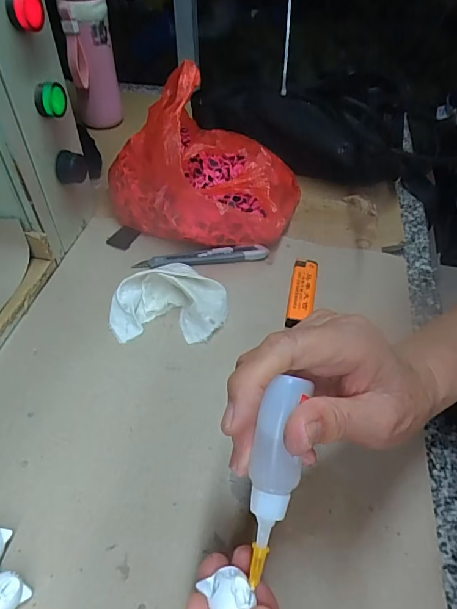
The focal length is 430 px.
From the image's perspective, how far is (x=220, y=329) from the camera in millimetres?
380

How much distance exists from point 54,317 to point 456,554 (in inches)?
14.37

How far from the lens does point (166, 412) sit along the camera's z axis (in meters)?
0.333

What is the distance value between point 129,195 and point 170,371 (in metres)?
0.205

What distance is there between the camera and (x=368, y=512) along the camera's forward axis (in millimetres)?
283

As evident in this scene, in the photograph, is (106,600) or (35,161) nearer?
(106,600)

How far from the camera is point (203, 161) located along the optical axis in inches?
20.38

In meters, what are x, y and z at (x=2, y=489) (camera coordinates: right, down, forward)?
(-0.155, 0.127, 0.294)

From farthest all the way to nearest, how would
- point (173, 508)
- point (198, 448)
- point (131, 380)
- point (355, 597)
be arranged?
point (131, 380), point (198, 448), point (173, 508), point (355, 597)

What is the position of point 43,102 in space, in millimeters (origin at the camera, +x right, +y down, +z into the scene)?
(-160, -175, 372)

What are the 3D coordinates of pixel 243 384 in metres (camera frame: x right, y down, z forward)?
(0.006, 0.034, 0.181)

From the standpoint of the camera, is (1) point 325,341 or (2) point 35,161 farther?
(2) point 35,161

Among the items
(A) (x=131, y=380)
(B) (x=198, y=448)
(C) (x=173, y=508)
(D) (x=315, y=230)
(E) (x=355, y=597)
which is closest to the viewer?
(E) (x=355, y=597)

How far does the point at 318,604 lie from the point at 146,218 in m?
0.359

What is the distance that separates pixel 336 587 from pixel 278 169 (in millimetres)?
386

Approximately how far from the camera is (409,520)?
28.0cm

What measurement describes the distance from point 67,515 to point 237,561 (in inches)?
5.25

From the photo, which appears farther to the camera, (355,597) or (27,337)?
(27,337)

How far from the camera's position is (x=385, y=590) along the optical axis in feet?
0.814

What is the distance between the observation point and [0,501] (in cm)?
28.8

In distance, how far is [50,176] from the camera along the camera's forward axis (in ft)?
1.334

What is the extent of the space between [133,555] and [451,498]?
21.7cm

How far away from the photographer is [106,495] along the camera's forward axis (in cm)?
29.0
